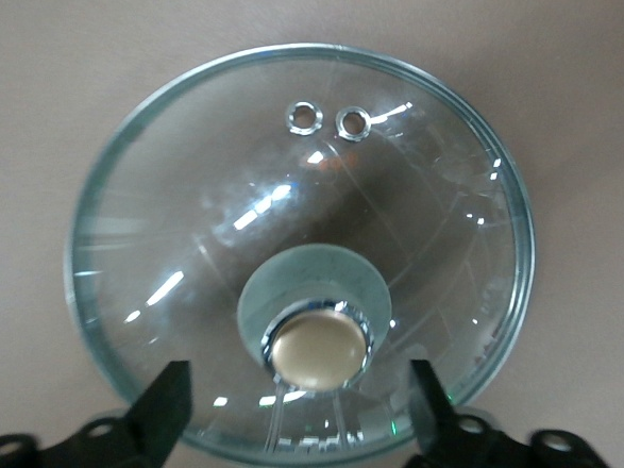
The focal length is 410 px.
For the arm to point straight at the lid at [303, 220], its up/down shift in the gripper's own frame is six centimetres up.
Only counting the approach direction, the lid at [303, 220] is forward of the fingertip plane by five centimetres.
